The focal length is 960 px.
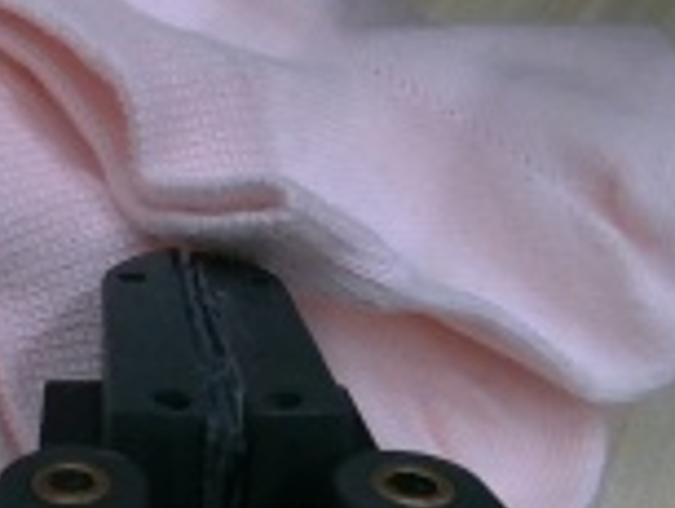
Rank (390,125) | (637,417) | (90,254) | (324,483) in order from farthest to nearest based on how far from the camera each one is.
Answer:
(637,417)
(390,125)
(90,254)
(324,483)

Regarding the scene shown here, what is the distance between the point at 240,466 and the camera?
74 millimetres

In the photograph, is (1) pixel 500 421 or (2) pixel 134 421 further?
(1) pixel 500 421

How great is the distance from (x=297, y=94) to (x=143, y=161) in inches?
0.98

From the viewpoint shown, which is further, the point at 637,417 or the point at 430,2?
the point at 430,2

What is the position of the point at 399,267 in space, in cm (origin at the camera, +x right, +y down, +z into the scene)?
(0.6, 0.1, 10.8)

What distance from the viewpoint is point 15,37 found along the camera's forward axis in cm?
10.3

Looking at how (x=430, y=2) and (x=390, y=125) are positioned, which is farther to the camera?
(x=430, y=2)

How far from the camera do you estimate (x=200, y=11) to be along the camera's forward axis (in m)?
0.130

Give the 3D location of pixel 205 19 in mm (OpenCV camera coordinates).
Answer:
(-18, -31, 130)

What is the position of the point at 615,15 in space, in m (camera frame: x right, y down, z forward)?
(0.051, -0.046, 0.205)

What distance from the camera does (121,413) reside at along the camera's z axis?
70mm

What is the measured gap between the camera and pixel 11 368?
96 mm

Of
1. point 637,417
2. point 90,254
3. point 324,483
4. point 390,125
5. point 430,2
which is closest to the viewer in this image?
point 324,483

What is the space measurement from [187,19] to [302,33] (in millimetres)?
17

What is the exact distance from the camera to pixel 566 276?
0.379ft

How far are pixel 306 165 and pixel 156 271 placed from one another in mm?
26

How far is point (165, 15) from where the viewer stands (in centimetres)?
12.6

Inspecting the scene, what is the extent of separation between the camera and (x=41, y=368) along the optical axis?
9.7cm

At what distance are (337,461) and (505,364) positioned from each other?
47 mm

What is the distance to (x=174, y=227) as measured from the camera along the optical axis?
0.103 meters
